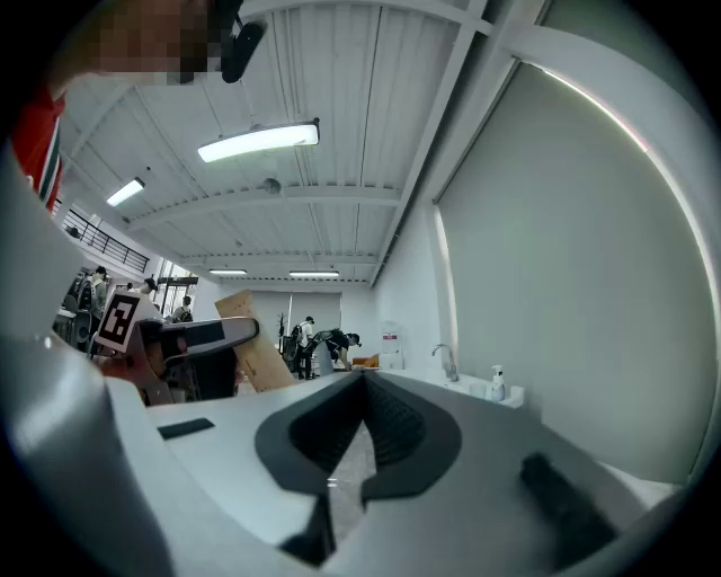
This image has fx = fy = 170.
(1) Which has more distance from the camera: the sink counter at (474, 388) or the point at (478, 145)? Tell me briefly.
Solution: The point at (478, 145) sits farther back.
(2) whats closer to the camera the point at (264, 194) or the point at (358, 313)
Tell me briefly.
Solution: I'd say the point at (264, 194).
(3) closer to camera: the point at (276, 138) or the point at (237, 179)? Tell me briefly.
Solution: It looks like the point at (276, 138) is nearer.
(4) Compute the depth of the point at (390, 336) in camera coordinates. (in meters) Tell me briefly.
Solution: 2.33 m or so.
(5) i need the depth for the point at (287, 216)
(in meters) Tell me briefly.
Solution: 2.51 m from the camera.
